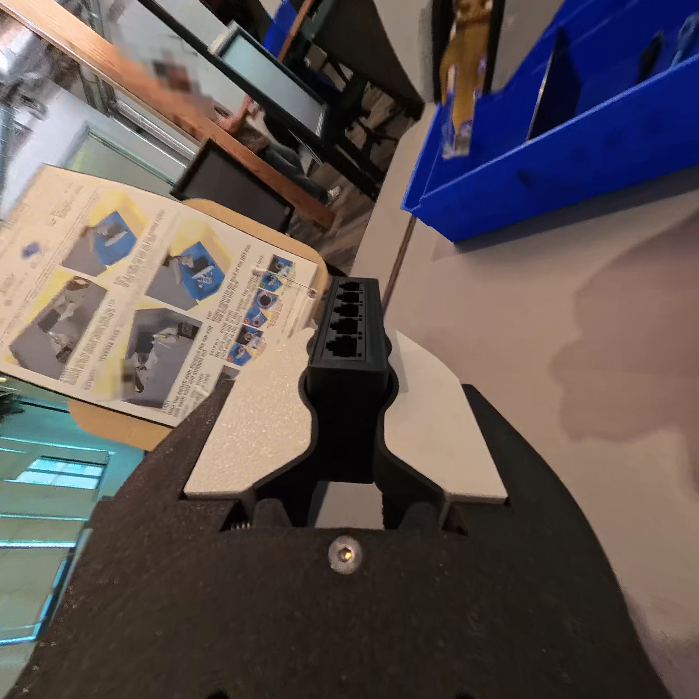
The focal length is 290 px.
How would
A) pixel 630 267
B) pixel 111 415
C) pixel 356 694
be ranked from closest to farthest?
pixel 356 694
pixel 630 267
pixel 111 415

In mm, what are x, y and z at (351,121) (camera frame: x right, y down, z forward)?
(17, -1905, 2450)

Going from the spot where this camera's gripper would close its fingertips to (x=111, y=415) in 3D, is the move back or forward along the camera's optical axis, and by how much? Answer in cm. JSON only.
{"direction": "forward", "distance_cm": 21.3}

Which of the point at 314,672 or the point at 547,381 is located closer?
the point at 314,672

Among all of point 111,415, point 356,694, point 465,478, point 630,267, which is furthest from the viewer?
point 111,415

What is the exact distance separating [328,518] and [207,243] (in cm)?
42.5

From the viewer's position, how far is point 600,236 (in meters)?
0.282

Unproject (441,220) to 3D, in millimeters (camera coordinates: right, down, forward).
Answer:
(124, -174, 396)

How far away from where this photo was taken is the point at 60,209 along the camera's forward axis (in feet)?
1.333

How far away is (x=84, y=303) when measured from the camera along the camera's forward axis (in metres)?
0.372

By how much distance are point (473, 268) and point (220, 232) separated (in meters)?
0.355

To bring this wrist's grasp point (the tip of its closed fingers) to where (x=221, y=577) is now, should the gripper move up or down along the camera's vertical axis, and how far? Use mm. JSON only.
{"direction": "down", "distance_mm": 44}

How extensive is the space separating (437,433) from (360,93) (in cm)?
292.3

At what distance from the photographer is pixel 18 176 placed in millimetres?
2740

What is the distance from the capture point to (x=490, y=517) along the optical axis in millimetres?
59

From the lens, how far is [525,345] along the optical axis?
29.7 cm

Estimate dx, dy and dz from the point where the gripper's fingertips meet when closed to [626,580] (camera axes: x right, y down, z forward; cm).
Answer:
(17.8, 15.6, 4.3)

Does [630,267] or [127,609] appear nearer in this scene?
[127,609]

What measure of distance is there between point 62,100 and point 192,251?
4.347 meters

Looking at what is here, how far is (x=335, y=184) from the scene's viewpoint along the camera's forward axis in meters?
3.586

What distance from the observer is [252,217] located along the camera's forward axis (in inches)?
35.40

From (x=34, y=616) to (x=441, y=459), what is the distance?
4.926 m

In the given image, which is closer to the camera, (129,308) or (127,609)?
(127,609)

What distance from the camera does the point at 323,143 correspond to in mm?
828

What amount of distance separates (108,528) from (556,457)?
290 millimetres

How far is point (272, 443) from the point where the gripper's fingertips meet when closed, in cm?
8.0

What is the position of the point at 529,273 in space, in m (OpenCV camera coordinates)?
(0.200, -0.084, 0.325)
